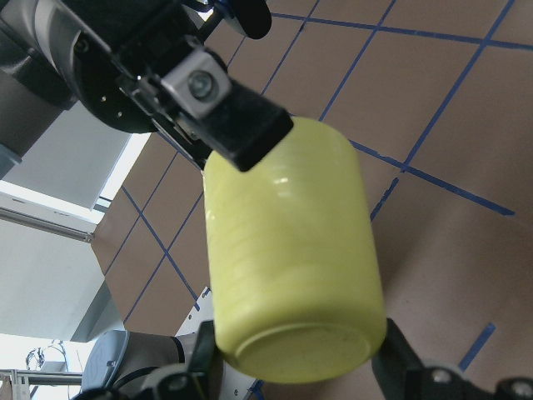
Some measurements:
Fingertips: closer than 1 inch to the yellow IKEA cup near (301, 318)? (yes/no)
no

